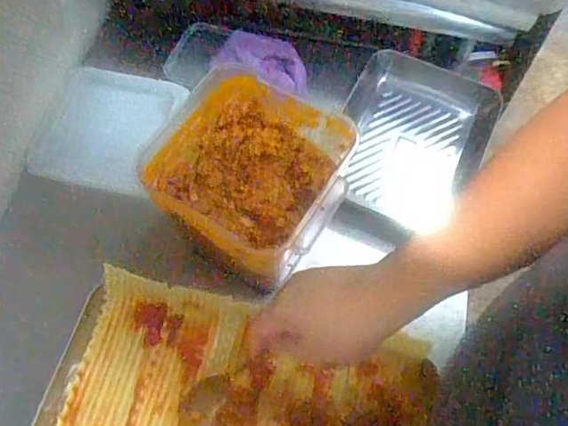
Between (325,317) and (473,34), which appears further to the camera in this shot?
(473,34)

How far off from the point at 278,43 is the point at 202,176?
0.27 metres

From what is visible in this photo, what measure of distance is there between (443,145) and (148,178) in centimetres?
40.3

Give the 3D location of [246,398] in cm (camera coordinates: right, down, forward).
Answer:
(-4.0, 19.6, 54.7)

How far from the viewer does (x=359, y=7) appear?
0.67m

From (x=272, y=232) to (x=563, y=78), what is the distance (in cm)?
140.2

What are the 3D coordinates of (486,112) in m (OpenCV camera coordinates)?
(0.273, -0.135, 0.698)

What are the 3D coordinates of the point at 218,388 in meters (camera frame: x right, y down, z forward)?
(-0.069, 0.184, 0.545)

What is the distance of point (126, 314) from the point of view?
1.936 ft

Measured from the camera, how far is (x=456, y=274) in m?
0.40

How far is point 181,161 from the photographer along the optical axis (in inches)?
21.55

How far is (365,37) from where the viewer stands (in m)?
0.70

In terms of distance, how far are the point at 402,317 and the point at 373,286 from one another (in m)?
0.03

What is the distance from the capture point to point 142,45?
75.6 cm

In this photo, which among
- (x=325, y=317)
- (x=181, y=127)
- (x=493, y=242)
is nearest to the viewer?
(x=493, y=242)

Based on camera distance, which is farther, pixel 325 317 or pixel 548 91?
pixel 548 91

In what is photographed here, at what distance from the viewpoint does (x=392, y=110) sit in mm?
731

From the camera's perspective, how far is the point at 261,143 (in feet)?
1.80

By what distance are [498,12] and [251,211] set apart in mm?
392

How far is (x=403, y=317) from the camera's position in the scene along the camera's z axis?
16.22 inches

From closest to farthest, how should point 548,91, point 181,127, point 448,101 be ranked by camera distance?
1. point 181,127
2. point 448,101
3. point 548,91

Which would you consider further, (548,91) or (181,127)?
(548,91)

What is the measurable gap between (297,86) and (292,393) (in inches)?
16.08
